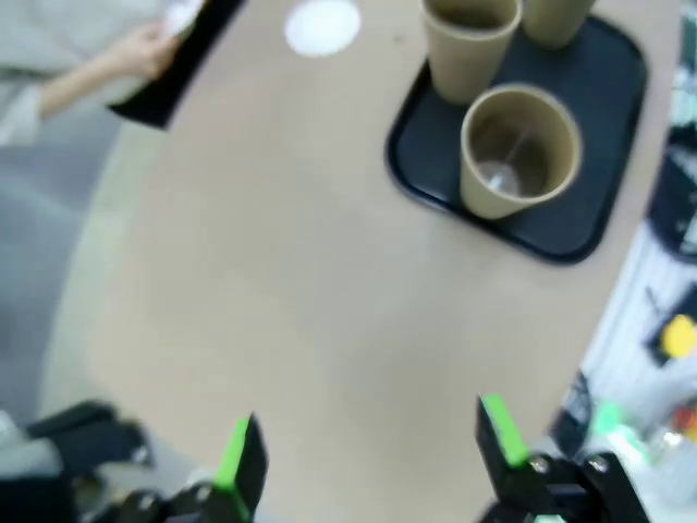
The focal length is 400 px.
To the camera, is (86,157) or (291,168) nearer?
(291,168)

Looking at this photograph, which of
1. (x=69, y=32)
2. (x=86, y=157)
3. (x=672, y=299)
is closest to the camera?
(x=69, y=32)

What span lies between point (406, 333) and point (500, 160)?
21.6 centimetres

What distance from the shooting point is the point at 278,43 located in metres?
0.459

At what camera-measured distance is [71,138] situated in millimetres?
1576

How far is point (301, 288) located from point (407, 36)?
0.332 metres

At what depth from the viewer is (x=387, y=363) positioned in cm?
42.9

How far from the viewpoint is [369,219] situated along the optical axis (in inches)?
17.08

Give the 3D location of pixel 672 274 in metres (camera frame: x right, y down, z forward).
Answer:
(0.521, 0.009, 0.484)

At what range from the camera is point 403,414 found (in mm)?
425

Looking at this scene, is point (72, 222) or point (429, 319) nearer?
point (429, 319)

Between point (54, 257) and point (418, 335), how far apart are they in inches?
79.38

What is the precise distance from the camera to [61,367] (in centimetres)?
171.9

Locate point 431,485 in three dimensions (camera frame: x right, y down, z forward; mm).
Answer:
(101, 258, 418)

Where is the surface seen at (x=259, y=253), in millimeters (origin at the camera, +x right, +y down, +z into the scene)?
(-103, -17, 459)

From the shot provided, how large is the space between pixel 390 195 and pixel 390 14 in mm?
241

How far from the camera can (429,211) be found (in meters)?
0.422

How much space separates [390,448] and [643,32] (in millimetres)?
645

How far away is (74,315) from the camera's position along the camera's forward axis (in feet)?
5.521

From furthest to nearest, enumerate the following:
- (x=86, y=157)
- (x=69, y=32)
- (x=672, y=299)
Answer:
(x=86, y=157) > (x=672, y=299) > (x=69, y=32)

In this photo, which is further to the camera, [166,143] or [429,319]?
[166,143]

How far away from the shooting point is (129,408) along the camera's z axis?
503mm

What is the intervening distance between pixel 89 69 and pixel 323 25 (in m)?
0.310
